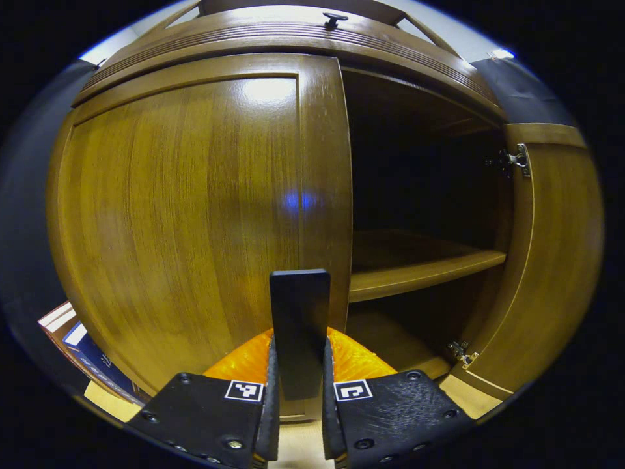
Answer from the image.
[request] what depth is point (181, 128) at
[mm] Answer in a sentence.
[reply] The distance from the camera to point (181, 128) is 100 millimetres.
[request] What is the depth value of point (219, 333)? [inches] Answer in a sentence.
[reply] The estimated depth of point (219, 333) from the camera is 5.4 inches.
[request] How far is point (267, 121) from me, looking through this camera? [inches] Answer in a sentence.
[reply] Along the camera's viewing axis, point (267, 121) is 4.4 inches out.
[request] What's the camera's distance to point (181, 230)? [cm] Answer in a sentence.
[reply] Measured from the camera, point (181, 230) is 11.6 centimetres away.
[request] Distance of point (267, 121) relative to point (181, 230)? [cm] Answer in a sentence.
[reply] The actual distance between point (181, 230) and point (267, 121) is close to 9.6 centimetres.
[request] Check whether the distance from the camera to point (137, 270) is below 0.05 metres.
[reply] nope
